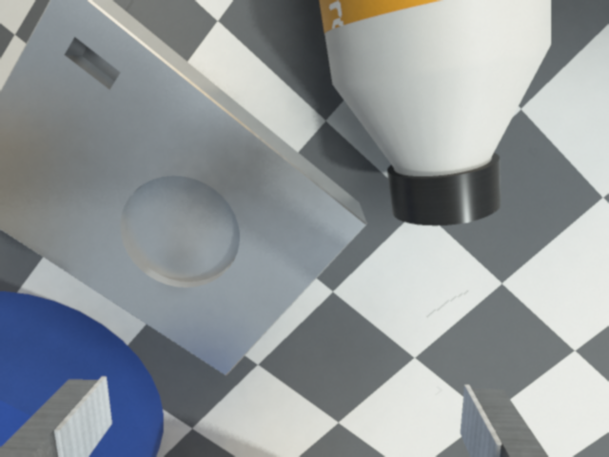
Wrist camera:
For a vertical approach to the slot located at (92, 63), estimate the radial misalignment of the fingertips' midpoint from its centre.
approx. 95 millimeters
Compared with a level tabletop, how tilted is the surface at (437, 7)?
approx. 9 deg
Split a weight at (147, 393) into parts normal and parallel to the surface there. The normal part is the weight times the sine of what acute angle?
approx. 0 deg
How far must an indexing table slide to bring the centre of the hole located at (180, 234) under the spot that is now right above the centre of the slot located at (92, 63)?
approx. 53 millimeters
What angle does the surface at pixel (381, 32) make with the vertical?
approx. 51 deg
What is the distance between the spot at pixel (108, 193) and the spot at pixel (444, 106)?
approx. 97 millimeters
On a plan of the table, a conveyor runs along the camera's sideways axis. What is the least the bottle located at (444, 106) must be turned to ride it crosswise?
approx. 12 deg
